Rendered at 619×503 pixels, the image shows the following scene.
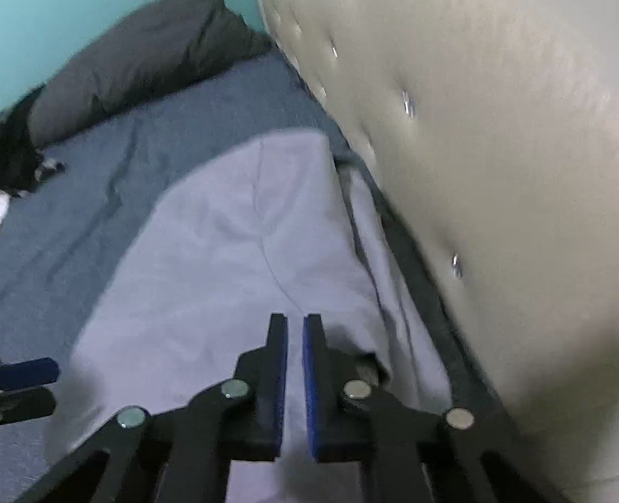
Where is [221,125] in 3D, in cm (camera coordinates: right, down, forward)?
(-18.2, -26.2, 64.2)

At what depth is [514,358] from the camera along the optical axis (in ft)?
0.676

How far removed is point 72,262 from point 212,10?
2.292ft

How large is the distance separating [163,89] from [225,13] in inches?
10.64

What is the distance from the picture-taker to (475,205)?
0.212 m

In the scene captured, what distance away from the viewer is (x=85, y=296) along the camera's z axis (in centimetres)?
43.0

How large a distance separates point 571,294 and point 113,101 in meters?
1.011

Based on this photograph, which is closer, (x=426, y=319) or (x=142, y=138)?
(x=426, y=319)

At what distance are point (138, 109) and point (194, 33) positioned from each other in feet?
0.876

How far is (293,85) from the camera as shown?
65.2 centimetres

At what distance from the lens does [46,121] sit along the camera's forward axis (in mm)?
725

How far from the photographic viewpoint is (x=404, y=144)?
292 mm

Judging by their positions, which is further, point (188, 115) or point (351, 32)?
point (188, 115)

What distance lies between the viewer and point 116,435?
0.188 feet

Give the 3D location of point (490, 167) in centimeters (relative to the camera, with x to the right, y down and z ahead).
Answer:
(11.2, -5.1, 18.0)

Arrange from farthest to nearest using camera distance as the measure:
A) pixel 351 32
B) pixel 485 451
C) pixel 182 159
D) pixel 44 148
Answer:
pixel 44 148 → pixel 182 159 → pixel 351 32 → pixel 485 451

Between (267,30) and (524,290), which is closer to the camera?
(524,290)

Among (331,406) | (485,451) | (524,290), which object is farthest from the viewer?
(524,290)

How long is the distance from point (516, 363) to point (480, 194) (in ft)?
0.419

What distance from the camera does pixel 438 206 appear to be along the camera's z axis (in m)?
0.267

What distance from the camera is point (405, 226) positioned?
362mm

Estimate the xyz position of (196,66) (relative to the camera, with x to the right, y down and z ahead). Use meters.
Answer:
(-0.289, -0.480, 0.733)

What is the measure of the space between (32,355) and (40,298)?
0.117m
